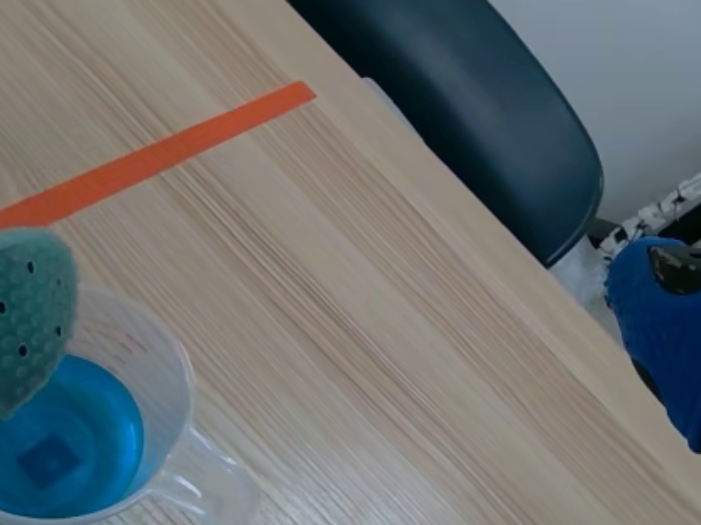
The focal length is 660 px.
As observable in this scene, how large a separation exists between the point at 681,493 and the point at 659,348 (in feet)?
1.65

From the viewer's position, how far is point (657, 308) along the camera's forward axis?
97 mm

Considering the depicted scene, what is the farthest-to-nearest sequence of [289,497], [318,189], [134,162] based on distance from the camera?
[318,189], [134,162], [289,497]

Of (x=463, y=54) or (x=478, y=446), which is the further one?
(x=463, y=54)

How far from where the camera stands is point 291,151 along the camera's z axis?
0.50 meters

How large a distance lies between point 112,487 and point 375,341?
7.53 inches

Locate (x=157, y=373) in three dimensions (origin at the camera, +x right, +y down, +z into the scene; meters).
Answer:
(-0.081, 0.047, 0.287)

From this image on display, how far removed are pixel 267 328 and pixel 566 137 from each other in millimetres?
346

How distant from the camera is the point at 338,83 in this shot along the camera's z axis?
1.865ft

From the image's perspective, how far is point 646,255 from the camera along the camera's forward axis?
3.91 inches

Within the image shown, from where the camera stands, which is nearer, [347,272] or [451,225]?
[347,272]

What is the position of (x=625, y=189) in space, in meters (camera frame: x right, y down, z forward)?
(0.728, -0.192, 1.690)

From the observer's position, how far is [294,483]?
36.8 centimetres

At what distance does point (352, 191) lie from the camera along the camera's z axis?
50.8 centimetres

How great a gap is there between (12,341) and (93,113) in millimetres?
367

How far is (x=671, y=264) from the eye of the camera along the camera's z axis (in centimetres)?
9.4

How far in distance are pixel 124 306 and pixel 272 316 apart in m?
0.15

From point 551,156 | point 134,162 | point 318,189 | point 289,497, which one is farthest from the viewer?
point 551,156

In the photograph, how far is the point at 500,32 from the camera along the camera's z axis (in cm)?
62.0

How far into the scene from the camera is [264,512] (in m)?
0.35

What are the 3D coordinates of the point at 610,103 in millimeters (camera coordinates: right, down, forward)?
(598, -365, 1465)

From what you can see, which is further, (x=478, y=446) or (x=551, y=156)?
(x=551, y=156)

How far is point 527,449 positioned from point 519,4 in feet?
3.51
